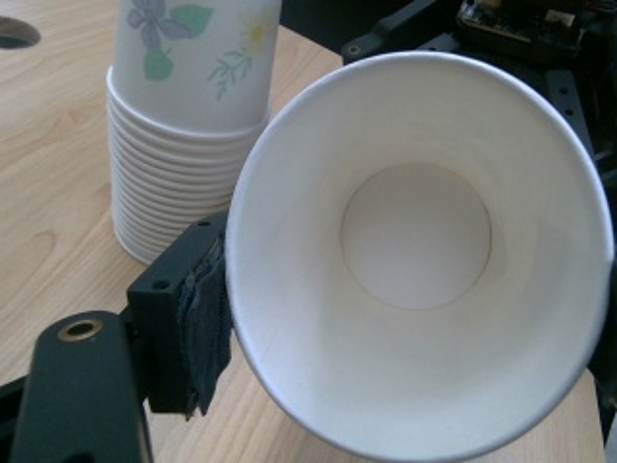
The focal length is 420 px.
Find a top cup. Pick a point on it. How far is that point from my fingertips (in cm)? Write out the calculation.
Where the fingertips would meet: pixel (384, 259), depth ≈ 11.4 cm
Top cup: pixel (191, 76), depth ≈ 15.9 cm
Forward = object depth - fingertip depth = 15.9 - 11.4 = 4.5 cm
Right of the fingertips ≈ -6.9 cm
Down from the fingertips ≈ -6.7 cm
Distance = sqrt(forward^2 + right^2 + down^2) = sqrt(4.5^2 + (-6.9)^2 + (-6.7)^2) = 10.6 cm
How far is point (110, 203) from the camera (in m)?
0.254
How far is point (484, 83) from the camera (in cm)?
8.1
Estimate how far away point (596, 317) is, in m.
0.078
